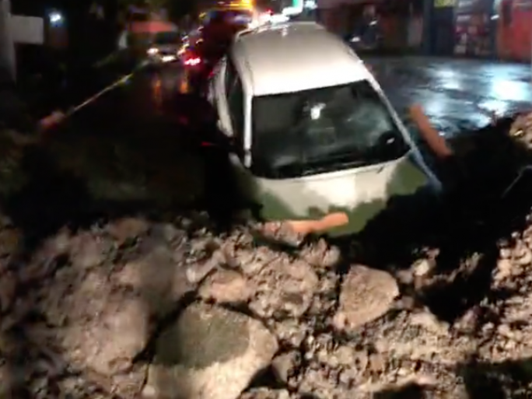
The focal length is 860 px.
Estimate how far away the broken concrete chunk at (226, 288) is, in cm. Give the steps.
Opposite edges: (202, 283), (255, 291)
Physical span ≈ 33.2 cm
Span in pixels = √((255 − 202)² + (291 − 283)²) = 54 px
Depth = focal length × physical span ÷ span in pixels = 860 × 33.2 ÷ 54 = 528.7 cm
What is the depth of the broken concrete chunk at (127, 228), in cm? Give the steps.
Opposite edges: (111, 236), (144, 219)
Physical span ≈ 25.5 cm
Span in pixels = √((144 − 111)² + (236 − 219)²) = 37 px
Depth = focal length × physical span ÷ span in pixels = 860 × 25.5 ÷ 37 = 592.7 cm
